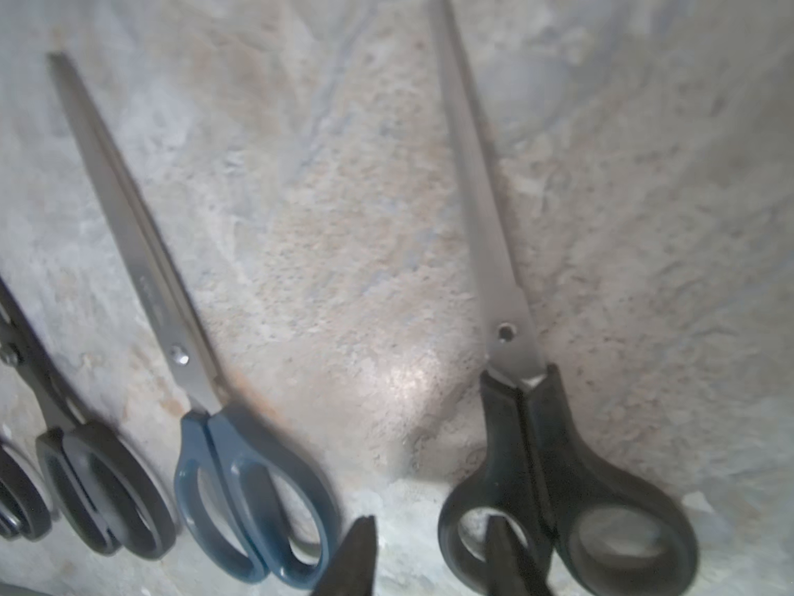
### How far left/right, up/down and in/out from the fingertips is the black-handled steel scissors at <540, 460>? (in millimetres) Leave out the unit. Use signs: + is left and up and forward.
-26, 20, 3

